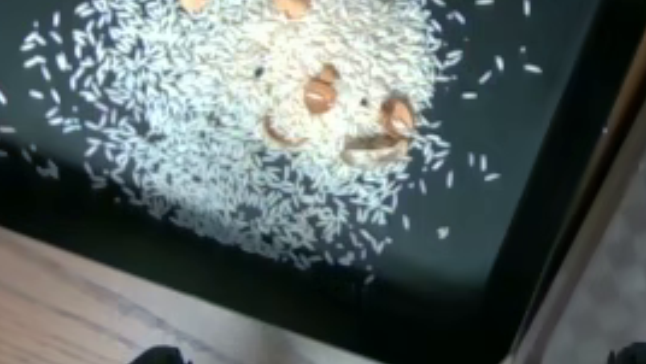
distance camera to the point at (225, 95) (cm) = 32.6
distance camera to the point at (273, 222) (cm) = 33.9
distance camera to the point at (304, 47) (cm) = 31.0
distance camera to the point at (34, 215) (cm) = 33.2
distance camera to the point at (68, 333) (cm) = 36.6
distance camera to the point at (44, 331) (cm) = 36.7
